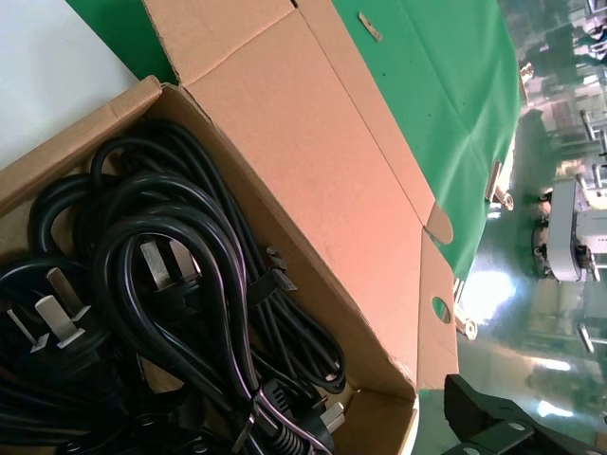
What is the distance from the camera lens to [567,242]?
2.69 metres

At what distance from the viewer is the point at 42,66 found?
16.5 cm

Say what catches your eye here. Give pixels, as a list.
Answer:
- coiled black cables [181,285]

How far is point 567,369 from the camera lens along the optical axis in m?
3.28

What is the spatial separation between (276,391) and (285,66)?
0.642 feet

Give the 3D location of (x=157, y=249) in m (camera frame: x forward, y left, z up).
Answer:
(0.160, 0.064, -0.009)

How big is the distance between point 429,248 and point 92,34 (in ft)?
1.01

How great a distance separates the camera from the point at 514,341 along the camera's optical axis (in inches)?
103.26

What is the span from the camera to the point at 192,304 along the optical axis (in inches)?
6.04

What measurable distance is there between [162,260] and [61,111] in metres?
0.08

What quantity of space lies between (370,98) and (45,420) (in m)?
0.31

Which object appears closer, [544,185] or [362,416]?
[362,416]

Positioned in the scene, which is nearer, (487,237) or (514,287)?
(487,237)

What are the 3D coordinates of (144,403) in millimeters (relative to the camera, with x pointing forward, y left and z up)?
(157, 69, -74)

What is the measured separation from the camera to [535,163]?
10.614 feet

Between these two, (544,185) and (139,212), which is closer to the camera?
(139,212)

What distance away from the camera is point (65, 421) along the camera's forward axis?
0.461ft

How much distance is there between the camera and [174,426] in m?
0.14
